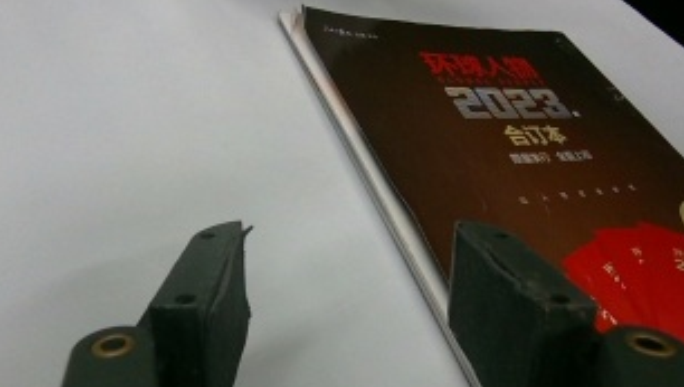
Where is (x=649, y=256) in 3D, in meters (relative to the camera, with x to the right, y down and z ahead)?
(0.132, 0.027, 0.216)

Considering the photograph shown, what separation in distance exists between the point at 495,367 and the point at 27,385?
104mm

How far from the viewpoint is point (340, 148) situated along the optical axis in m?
0.201

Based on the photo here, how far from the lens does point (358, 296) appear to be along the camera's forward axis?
6.19 inches

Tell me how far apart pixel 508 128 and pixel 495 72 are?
48mm

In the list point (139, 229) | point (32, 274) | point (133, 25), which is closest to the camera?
point (32, 274)

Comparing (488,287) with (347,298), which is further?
(347,298)

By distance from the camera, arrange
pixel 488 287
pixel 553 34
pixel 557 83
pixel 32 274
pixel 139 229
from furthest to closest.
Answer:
pixel 553 34 → pixel 557 83 → pixel 139 229 → pixel 32 274 → pixel 488 287

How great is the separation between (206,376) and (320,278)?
0.088m

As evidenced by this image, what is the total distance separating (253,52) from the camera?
222mm

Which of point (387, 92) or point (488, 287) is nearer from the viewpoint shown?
point (488, 287)

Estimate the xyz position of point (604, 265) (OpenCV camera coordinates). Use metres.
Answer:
(0.106, 0.029, 0.201)

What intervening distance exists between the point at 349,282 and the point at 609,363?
10.0 centimetres

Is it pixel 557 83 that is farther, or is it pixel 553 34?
pixel 553 34

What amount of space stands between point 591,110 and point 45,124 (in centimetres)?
27.6

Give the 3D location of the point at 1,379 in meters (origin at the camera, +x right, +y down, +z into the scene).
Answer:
(-0.080, 0.043, 0.106)

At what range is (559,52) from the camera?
12.93 inches

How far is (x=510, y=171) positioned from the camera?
0.221 metres

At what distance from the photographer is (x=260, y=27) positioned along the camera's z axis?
0.776ft

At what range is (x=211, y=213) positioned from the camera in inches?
6.20

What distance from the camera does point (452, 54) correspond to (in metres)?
0.273

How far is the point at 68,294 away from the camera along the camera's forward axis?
4.88 inches
